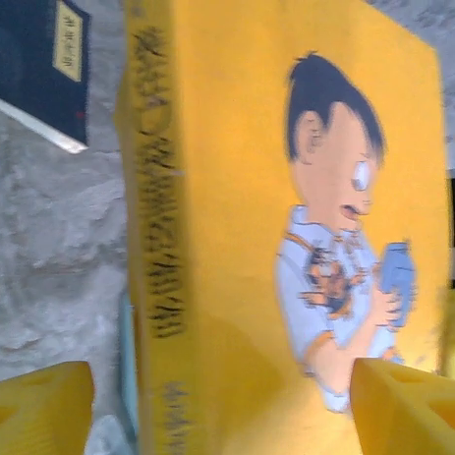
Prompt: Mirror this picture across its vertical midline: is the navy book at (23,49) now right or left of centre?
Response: right

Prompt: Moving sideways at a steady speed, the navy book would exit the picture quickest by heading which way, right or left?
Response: left

